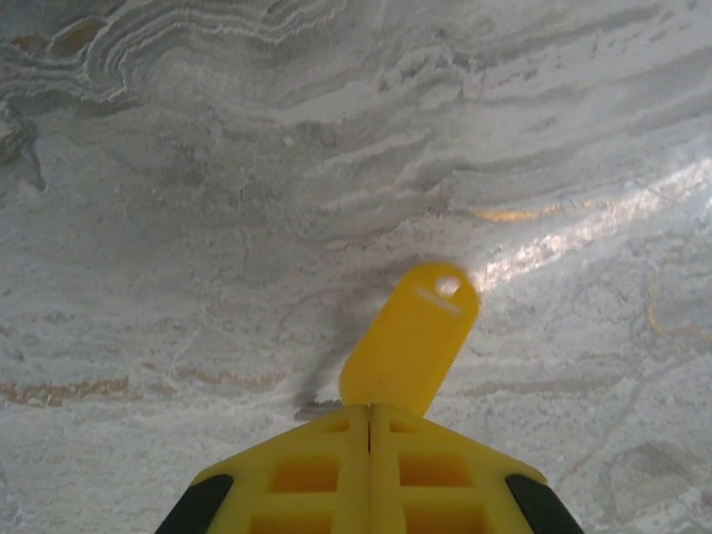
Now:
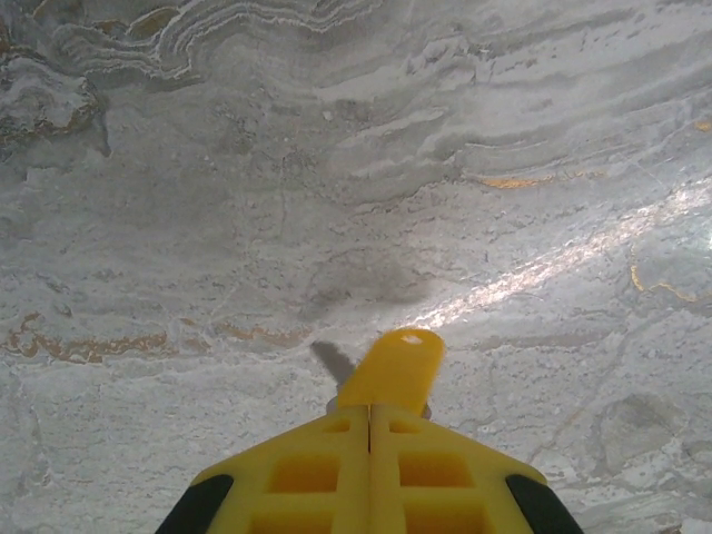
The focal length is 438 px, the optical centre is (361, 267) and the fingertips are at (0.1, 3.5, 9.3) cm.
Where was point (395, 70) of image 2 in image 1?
[366, 86]
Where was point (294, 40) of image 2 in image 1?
[243, 53]
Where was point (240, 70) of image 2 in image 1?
[184, 90]
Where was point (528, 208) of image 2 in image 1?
[528, 243]
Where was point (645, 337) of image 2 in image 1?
[663, 383]
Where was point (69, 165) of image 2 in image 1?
[1, 200]
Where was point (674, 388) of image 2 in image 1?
[695, 436]
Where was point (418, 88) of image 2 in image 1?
[394, 107]
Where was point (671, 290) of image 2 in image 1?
[695, 333]
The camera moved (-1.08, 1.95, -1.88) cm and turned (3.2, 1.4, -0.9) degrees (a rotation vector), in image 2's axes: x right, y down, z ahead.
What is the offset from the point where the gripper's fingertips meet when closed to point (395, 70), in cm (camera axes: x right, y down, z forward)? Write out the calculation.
Same point in image 1: (366, 86)
Lens distortion: small
Corrected for the turn = (366, 86) rotated by (-3.2, -1.4, 0.9) degrees = (358, 114)
Disparity in y = 114 - 70 = 44 px
Pixels from centre = 114 - 267 = -153 px
Depth = (focal length * move down - pixels from centre * move ahead) / disparity = (438 * 1.95 - (-153) * (-1.88)) / 44 = (854.1 - 287.64) / 44 = 566.46 / 44 = 12.9 cm
Right of the camera = (x - centre x) * depth / focal length = (395 - 361) * 12.9 / 438 = 1.0 cm
Down from the camera = (y - centre y) * depth / focal length = (70 - 267) * 12.9 / 438 = -5.8 cm
Offset = (right, down, depth) - fingertips = (1.0, -5.8, 12.9) - (0.1, 3.5, 9.3) = (0.9, -9.3, 3.6) cm
If I closed now, would that point be between the fingertips? no
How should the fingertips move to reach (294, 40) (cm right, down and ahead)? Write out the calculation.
Same point in image 1: (243, 53)
Lens distortion: small
Corrected for the turn = (243, 53) rotated by (-3.2, -1.4, 0.9) degrees = (238, 79)
Disparity in x = 238 - 294 = -56 px
Pixels from centre = 238 - 361 = -123 px
Depth = (focal length * move right - pixels from centre * move ahead) / disparity = (438 * (-1.08) - (-123) * (-1.88)) / (-56) = (-473.04 - 231.24) / (-56) = -704.28 / (-56) = 12.6 cm
Right of the camera = (x - centre x) * depth / focal length = (294 - 361) * 12.6 / 438 = -1.9 cm
Down from the camera = (y - centre y) * depth / focal length = (40 - 267) * 12.6 / 438 = -6.5 cm
Offset = (right, down, depth) - fingertips = (-1.9, -6.5, 12.6) - (0.1, 3.5, 9.3) = (-2.0, -10.0, 3.3) cm
If I closed now, would that point be between the fingertips? no
